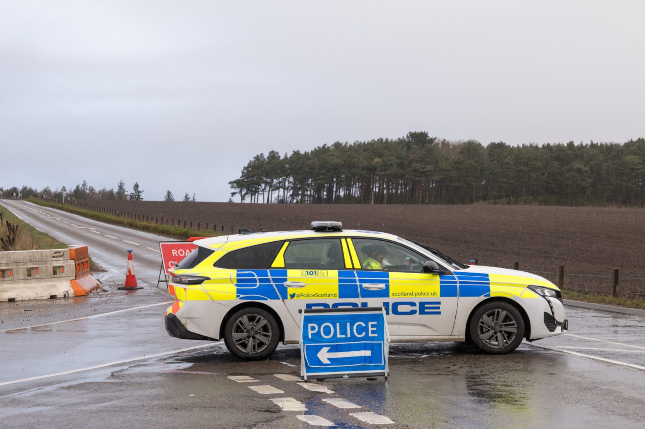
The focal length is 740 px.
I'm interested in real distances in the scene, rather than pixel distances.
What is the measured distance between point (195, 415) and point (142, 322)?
7083 mm

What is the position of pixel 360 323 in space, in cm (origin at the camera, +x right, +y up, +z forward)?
(44, -128, 867)

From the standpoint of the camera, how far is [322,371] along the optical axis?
857 cm

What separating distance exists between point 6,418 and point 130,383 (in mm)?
1735

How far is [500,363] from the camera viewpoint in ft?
31.4

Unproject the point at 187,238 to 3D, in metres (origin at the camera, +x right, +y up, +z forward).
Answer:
(-8.38, -1.49, 45.74)

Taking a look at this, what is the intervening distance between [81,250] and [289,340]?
36.8ft

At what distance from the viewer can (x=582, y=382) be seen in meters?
8.44

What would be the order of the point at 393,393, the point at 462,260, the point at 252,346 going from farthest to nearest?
the point at 462,260 > the point at 252,346 > the point at 393,393

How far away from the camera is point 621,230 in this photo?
59.3 metres

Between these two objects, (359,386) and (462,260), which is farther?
(462,260)

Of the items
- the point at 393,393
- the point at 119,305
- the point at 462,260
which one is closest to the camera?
the point at 393,393

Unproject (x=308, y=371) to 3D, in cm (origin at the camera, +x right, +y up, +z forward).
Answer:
(-17, -182, 854)

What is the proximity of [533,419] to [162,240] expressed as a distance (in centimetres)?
3895

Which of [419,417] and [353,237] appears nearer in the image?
[419,417]

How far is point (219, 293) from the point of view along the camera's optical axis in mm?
9720

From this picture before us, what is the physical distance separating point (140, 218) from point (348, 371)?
71.1m

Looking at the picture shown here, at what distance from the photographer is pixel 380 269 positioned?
9983 millimetres

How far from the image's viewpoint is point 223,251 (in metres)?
10.0

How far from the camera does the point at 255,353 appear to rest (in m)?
9.74

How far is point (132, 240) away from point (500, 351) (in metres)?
35.7

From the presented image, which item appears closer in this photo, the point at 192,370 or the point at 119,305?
the point at 192,370

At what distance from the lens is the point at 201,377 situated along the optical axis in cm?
878
